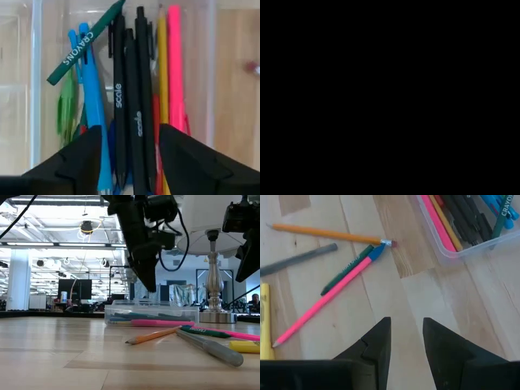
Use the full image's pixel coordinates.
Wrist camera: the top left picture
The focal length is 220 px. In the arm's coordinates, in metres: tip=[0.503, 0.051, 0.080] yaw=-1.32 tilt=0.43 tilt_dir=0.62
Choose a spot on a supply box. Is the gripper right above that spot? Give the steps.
Supply box: pixel (191, 52)
Going straight down, the gripper lands at: (138, 125)
Gap right in the picture: about 0.043 m
Gap up in the picture: about 0.058 m
Picture right, in the arm's axes = (cos(yaw), sin(yaw)) = (cos(-1.32), sin(-1.32)) = (0.248, -0.969)
Picture up, in the arm's axes = (-sin(yaw), cos(yaw)) = (0.969, 0.248)
Move = gap right * picture right + gap up * picture up = 0.043 * (0.248, -0.969) + 0.058 * (0.969, 0.248) = (0.067, -0.027) m
Target = tip + move = (0.503, 0.051) + (0.067, -0.027) = (0.570, 0.024) m
Distance to move = sqrt(0.067^2 + (-0.027)^2) = 0.072 m
Lined up (within 0.02 m)? 0.072 >= 0.02, so no
